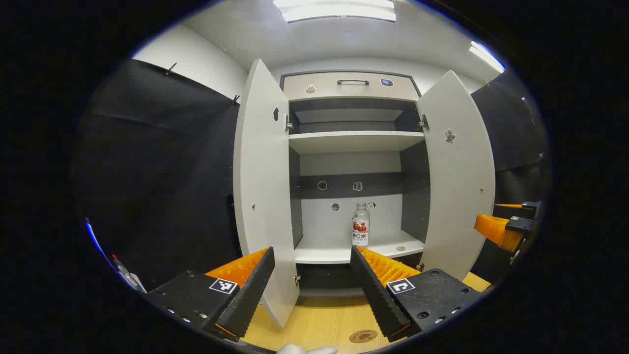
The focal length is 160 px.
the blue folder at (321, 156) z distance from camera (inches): Not in view
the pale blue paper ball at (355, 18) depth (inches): Not in the image
